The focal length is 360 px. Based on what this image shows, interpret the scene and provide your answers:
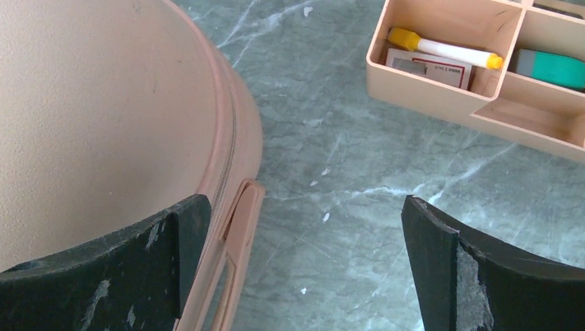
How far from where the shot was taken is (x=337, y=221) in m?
0.311

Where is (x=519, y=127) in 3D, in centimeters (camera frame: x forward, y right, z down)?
(27.8, 18.6, -3.1)

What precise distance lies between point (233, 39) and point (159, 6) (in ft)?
0.606

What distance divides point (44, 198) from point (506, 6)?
257 mm

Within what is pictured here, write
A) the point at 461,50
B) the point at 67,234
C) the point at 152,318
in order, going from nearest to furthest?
the point at 152,318, the point at 67,234, the point at 461,50

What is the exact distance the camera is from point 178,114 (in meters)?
0.157

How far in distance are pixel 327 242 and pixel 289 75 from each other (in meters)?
0.154

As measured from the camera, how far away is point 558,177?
27.6 cm

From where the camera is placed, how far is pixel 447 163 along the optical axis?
0.295m

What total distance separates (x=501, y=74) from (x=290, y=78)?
0.580 ft

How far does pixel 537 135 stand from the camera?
0.252 m

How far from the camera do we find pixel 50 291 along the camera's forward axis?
66 millimetres

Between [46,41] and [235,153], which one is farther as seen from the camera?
[235,153]

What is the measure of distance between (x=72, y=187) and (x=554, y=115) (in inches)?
12.44

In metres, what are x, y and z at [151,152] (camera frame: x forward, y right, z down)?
(0.146, -0.056, -0.005)

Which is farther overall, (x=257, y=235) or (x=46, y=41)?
(x=257, y=235)

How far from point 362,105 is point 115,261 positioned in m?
0.259

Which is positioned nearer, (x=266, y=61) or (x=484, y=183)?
(x=484, y=183)

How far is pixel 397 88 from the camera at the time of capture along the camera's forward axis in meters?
0.256

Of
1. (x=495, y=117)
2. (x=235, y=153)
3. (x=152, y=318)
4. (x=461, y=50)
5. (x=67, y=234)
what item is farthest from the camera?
(x=495, y=117)

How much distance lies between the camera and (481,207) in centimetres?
28.7

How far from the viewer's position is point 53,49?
118 mm

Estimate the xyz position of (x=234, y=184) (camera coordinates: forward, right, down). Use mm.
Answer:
(230, -36, 12)
